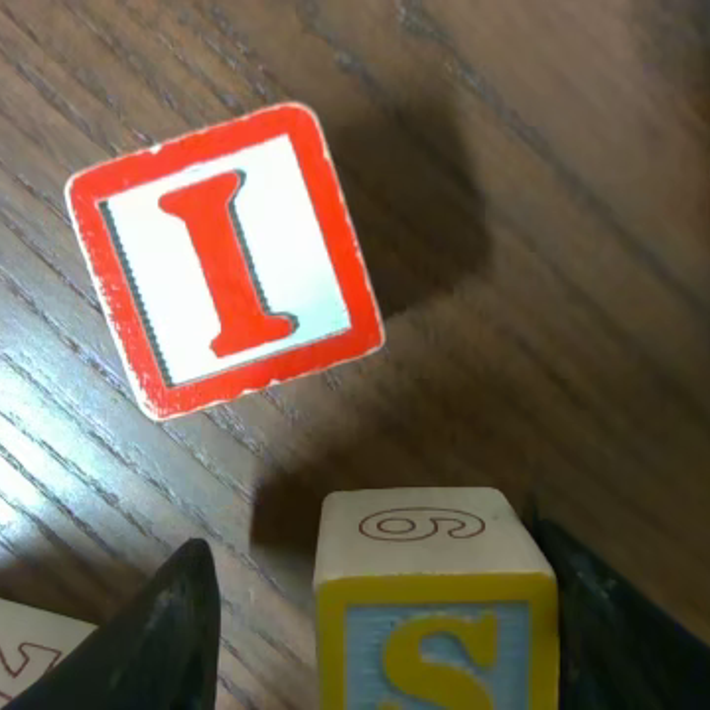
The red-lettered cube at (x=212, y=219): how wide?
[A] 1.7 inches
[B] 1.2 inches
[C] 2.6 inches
B
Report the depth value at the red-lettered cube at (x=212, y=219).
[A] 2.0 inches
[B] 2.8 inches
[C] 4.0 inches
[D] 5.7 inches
B
